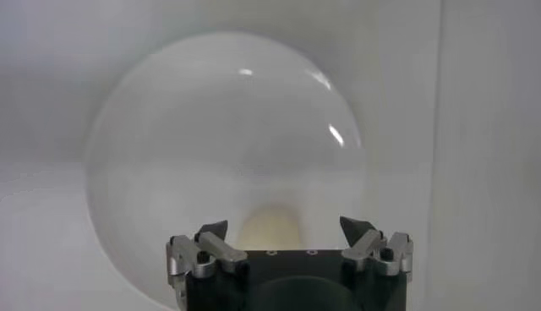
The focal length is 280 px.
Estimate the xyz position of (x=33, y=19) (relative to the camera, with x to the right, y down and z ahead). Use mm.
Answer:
(-228, -135, 263)

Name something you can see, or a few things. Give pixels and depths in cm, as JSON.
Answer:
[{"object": "plate", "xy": [210, 127], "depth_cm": 31.3}, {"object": "bun", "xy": [270, 229], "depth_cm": 34.1}]

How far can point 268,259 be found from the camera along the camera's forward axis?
157mm

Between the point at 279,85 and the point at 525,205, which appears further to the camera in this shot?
the point at 525,205

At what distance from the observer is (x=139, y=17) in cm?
29.1

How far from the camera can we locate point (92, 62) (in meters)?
0.28

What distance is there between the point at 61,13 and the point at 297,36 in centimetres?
25.0

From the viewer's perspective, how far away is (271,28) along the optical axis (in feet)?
1.10

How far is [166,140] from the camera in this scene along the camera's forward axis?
29.9 cm

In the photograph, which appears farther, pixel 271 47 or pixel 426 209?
pixel 426 209

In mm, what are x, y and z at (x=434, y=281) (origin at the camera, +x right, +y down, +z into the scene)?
(252, 188, 428)

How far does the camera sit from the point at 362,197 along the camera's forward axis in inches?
14.74

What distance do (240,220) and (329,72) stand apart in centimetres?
21.7

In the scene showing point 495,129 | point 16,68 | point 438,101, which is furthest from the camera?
point 495,129

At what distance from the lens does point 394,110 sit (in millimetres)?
394

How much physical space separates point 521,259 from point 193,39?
642 mm

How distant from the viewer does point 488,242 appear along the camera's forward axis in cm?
46.3

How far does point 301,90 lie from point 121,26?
0.20 m
